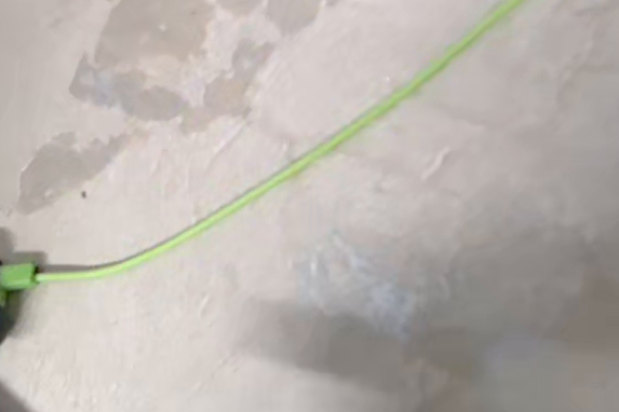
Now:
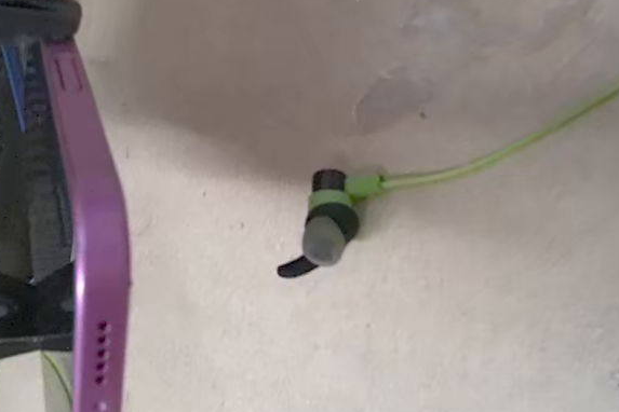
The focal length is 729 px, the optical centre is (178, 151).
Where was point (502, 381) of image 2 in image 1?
out of view
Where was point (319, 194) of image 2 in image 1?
out of view
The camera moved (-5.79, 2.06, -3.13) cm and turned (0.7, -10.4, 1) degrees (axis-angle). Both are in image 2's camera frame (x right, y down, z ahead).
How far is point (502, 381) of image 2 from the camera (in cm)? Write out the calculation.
Same point in image 1: out of view, so can't triangulate
Estimated depth ≈ 17.5 cm
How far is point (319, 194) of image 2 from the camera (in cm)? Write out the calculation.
Same point in image 1: out of view, so can't triangulate
Estimated depth ≈ 20.5 cm
